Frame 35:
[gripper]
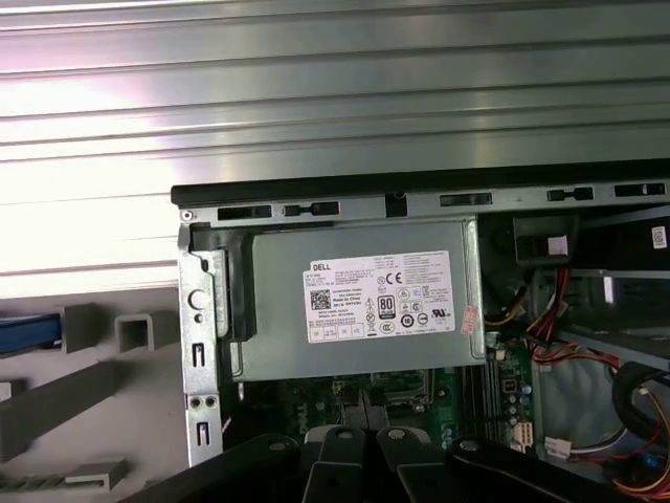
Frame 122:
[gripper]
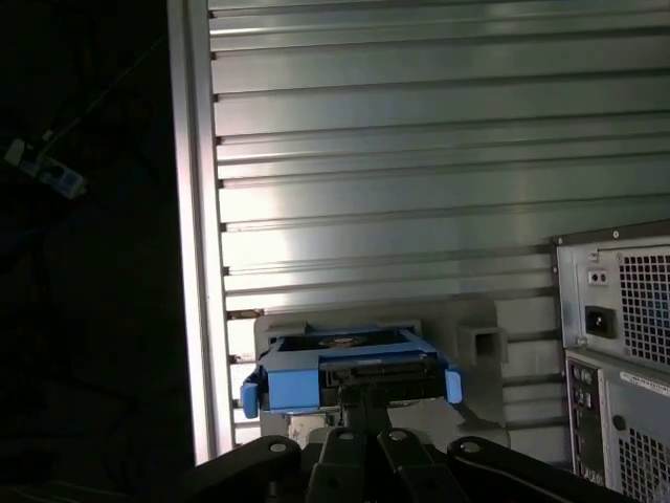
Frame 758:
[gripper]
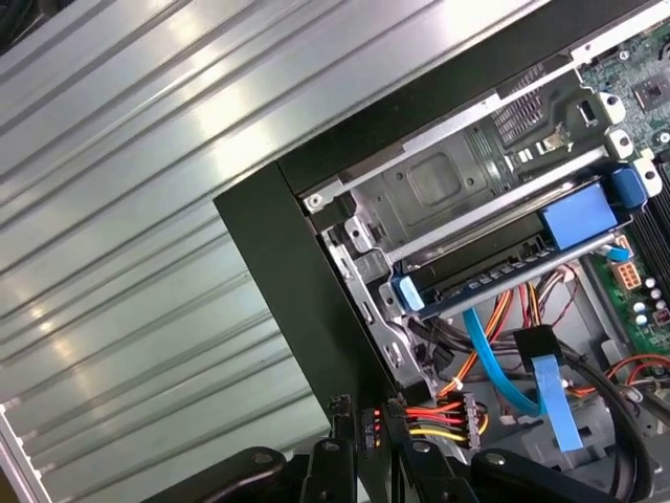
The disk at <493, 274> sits one hundred ninety-six millimetres from the camera.
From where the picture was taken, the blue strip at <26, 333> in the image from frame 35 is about two hundred ninety-four millimetres away.
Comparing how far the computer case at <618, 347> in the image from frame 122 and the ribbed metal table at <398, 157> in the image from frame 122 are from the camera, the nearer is the computer case.
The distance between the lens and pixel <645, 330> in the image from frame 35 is three hundred twenty-nine millimetres.
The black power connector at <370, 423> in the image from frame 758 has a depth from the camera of one hundred seventy millimetres.
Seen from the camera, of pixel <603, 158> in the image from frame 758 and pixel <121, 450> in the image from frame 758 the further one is pixel <121, 450> in the image from frame 758.
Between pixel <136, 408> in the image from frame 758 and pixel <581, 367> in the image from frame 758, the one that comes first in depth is pixel <581, 367> in the image from frame 758.
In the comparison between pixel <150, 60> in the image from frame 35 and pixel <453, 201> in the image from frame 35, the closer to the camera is pixel <453, 201> in the image from frame 35.
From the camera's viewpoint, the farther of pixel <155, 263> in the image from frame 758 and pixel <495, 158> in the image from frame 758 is pixel <155, 263> in the image from frame 758.
